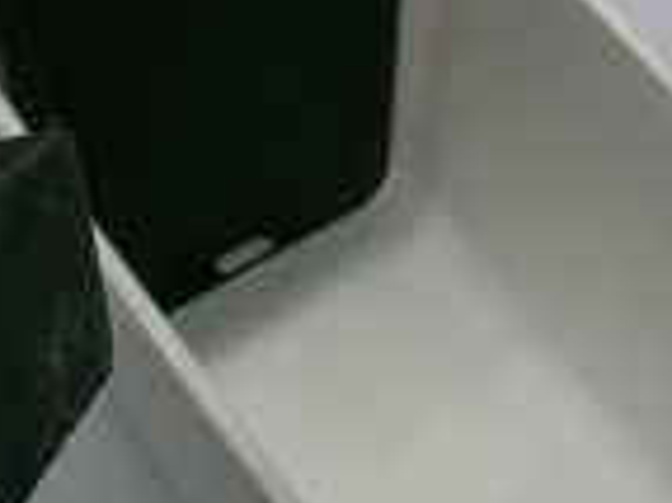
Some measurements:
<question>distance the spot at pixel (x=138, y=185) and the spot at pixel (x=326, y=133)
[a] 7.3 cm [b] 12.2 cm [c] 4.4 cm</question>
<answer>c</answer>
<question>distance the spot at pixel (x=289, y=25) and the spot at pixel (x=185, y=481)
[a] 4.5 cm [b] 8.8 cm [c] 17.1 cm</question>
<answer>b</answer>
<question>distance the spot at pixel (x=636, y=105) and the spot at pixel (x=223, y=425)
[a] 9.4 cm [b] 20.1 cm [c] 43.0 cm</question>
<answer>a</answer>
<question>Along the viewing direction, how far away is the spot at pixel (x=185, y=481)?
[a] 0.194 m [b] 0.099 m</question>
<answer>a</answer>
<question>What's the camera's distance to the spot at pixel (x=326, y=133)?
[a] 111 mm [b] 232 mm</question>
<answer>b</answer>
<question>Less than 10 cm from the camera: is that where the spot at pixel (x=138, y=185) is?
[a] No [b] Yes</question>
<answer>a</answer>
